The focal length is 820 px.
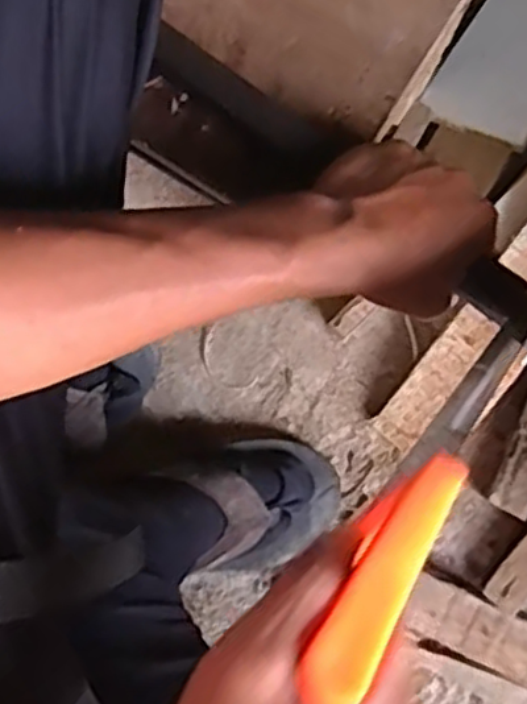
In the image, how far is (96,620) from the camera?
54.6 cm

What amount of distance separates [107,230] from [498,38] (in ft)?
1.627

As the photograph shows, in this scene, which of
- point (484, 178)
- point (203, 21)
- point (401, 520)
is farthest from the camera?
point (484, 178)

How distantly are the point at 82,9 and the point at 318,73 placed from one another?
182mm

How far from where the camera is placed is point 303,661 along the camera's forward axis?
0.305 meters

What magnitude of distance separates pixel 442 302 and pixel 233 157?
145 millimetres

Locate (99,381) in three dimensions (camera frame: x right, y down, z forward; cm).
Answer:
(-12.8, 1.9, 65.7)

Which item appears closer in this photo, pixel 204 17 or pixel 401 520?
pixel 401 520

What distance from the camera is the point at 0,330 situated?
1.007 feet

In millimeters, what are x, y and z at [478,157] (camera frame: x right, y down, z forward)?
(180, -163, 672)

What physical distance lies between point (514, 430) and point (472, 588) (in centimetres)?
12.3

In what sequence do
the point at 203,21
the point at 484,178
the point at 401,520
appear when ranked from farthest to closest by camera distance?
1. the point at 484,178
2. the point at 203,21
3. the point at 401,520

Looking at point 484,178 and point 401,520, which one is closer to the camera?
point 401,520

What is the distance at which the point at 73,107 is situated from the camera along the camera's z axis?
365 millimetres

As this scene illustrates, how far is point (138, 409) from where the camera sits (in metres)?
0.670

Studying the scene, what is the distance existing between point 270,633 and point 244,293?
0.137 meters

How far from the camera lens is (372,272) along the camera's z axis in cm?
41.4

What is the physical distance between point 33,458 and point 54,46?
0.191 meters

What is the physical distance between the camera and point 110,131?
388mm

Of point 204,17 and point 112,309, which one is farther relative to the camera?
point 204,17

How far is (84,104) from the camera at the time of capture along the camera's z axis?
370 mm

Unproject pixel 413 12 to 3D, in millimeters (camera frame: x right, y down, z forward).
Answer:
(95, -214, 490)

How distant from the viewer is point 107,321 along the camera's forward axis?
335 millimetres
